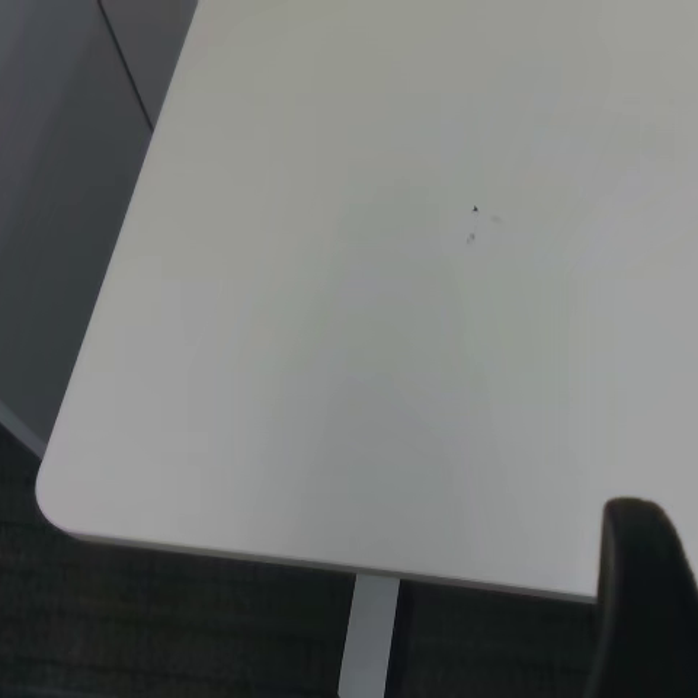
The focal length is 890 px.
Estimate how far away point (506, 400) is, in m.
0.515
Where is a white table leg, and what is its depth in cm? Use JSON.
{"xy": [368, 646], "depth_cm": 134.8}
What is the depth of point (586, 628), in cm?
136.9
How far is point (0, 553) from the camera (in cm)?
143.4
